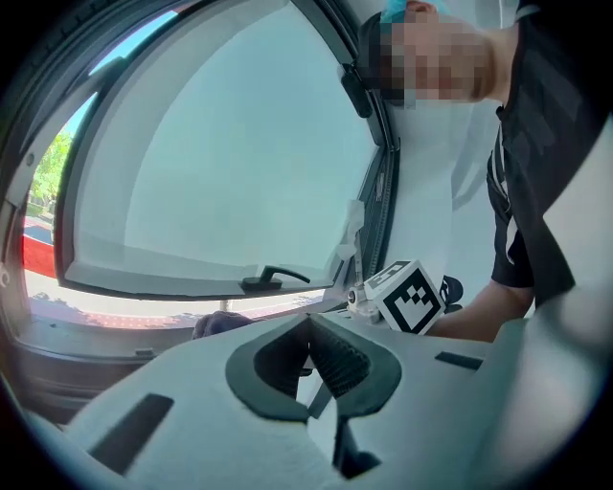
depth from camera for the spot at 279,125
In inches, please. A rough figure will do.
roughly 10 in
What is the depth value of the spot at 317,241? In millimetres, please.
roughly 522 mm
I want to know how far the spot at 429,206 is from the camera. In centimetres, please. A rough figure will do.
roughly 51 cm
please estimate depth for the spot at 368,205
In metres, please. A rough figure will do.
roughly 0.64 m
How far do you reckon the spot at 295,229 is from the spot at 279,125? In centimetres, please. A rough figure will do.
roughly 27 cm
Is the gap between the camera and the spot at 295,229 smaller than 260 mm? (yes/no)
no
